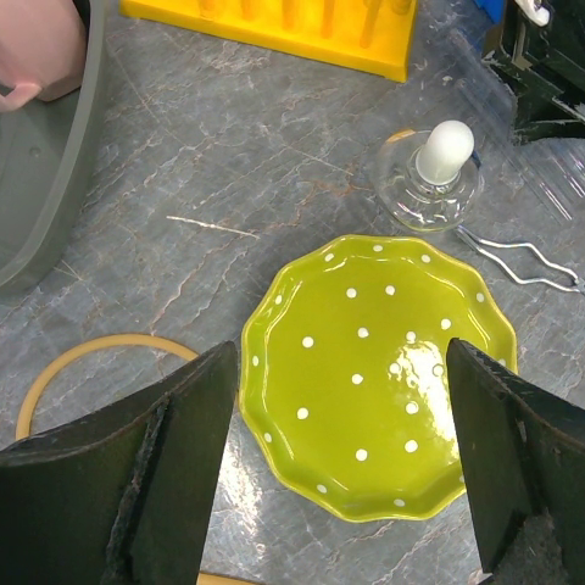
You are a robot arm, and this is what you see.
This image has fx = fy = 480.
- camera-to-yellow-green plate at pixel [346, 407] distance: 13.0 inches
